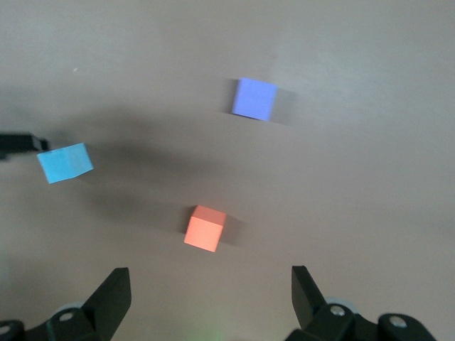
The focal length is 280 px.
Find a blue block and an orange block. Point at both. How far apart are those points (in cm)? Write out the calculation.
Blue block: pixel (64, 163), depth ≈ 51.3 cm
Orange block: pixel (206, 225), depth ≈ 52.0 cm
Difference across the image ≈ 29.1 cm
Depth difference = 52.0 - 51.3 = 0.7 cm
Distance = √(difference across the image² + depth difference²) = √(29.1² + 0.7²) = 29.1 cm
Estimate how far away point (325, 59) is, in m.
0.477
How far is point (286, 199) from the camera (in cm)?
55.5
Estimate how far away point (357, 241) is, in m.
0.563
